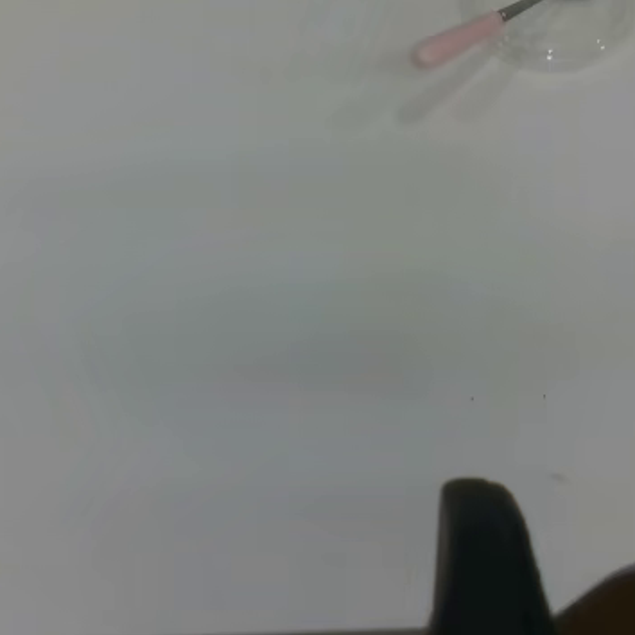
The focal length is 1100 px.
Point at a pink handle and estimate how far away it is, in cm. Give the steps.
Position in the image: (442, 47)
Edge pixels: (413, 61), (501, 17)
Size in the image = sqrt((501 - 413)**2 + (61 - 17)**2) = 98 px
Actual size ~ 5.2 cm
Depth = focal length * actual size / size in the image = 1100 * 5.2 / 98 = 58.4 cm
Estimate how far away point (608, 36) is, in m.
0.569
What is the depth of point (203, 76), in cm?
56.5
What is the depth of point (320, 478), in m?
0.473
